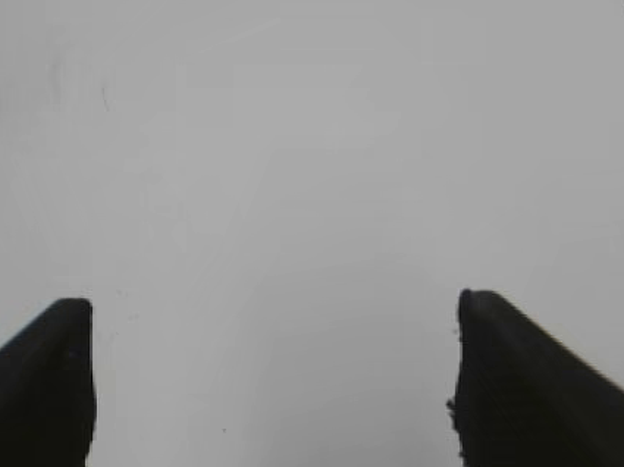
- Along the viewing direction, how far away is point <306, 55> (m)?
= 0.525
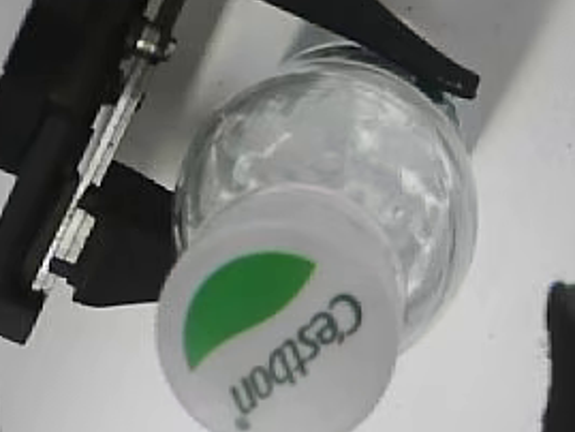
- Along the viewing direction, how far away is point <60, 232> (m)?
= 0.256
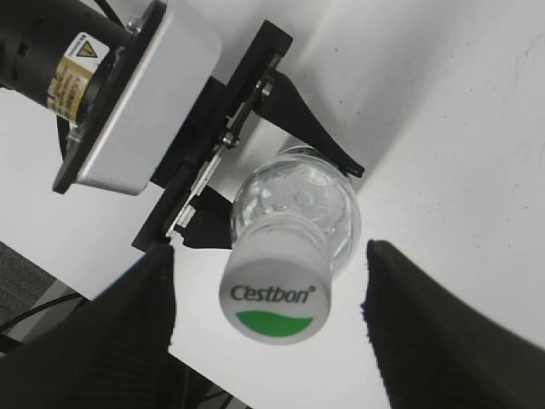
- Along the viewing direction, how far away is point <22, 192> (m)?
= 0.340
